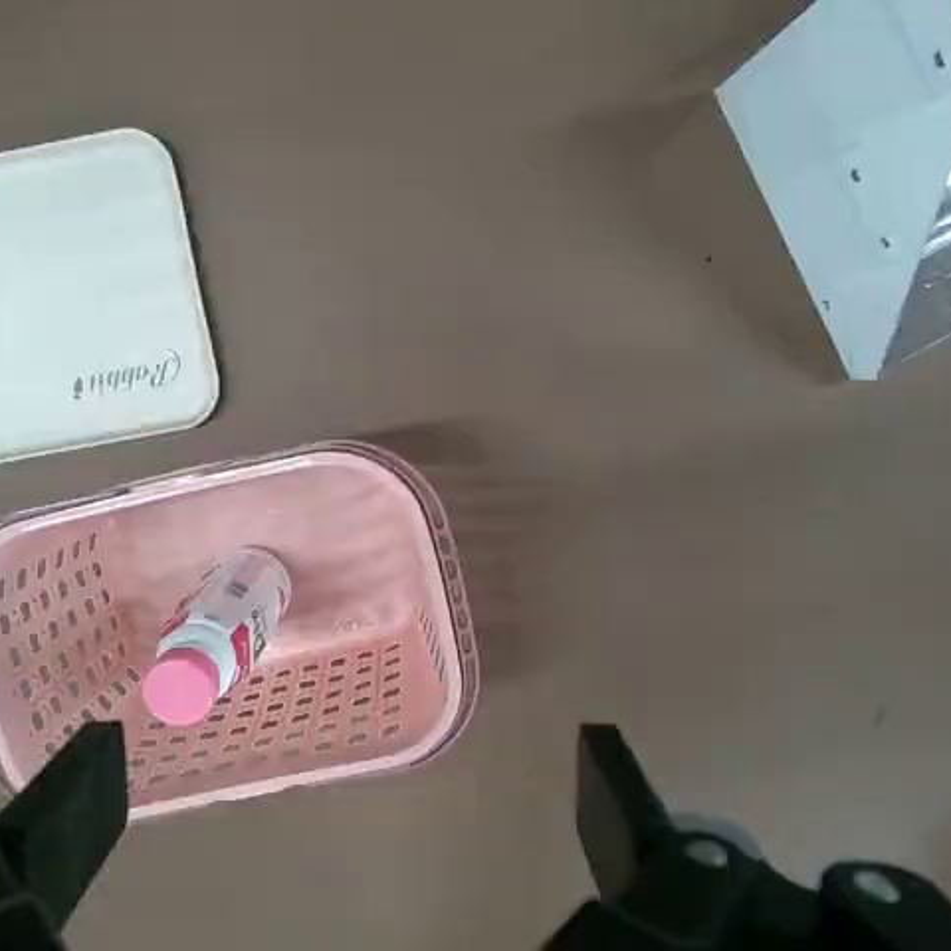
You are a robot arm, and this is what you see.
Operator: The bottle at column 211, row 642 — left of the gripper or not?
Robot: yes
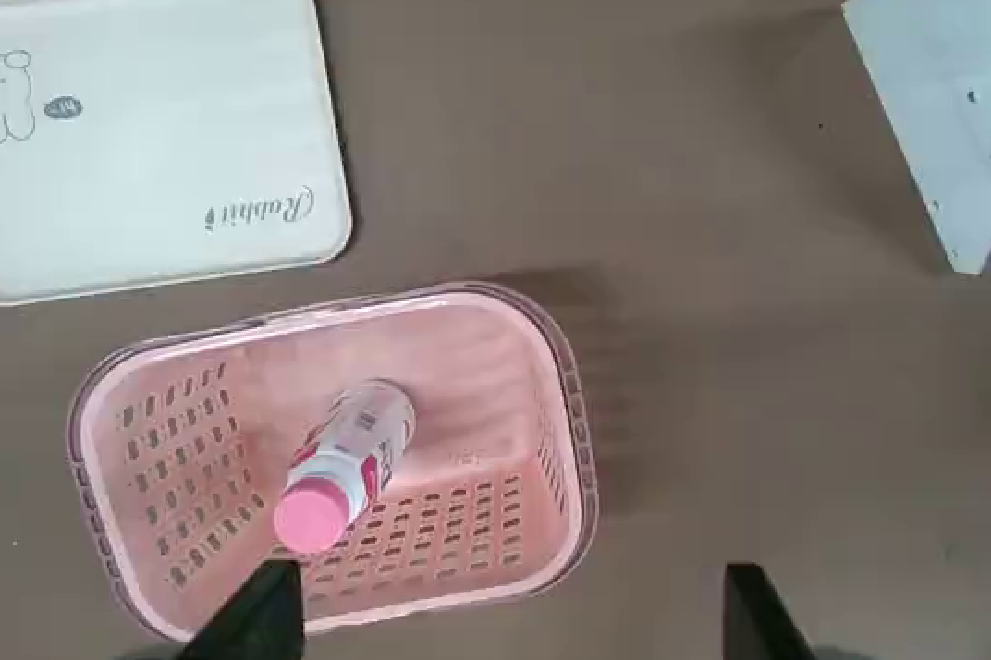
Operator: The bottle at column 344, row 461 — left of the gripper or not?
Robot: yes
